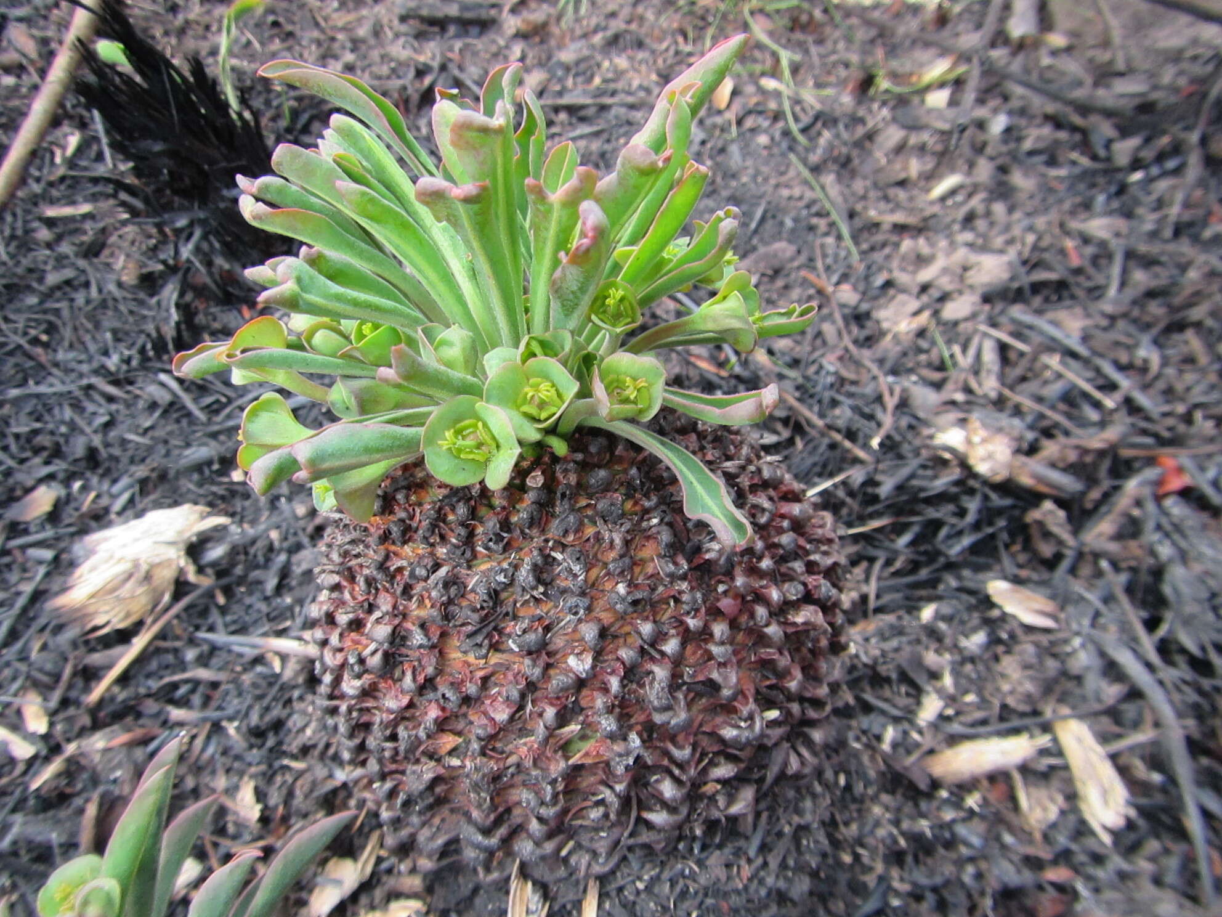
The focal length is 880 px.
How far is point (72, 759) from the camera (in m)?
0.201
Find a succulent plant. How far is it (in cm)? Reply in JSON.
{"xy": [530, 477], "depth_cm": 14.8}
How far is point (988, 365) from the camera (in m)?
0.264
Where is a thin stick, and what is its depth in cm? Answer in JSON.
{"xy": [1172, 753], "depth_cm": 19.9}
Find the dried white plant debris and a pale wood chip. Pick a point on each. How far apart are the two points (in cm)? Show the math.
Dried white plant debris: at (133, 569), depth ~ 22.2 cm
Pale wood chip: at (982, 757), depth ~ 20.4 cm
Difference in the image plane ~ 21.1 cm
Depth difference = 22.2 - 20.4 = 1.8 cm
Distance = sqrt(difference in the image plane**2 + depth difference**2) = sqrt(21.1**2 + 1.8**2) = 21.2 cm
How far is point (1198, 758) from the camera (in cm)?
19.9
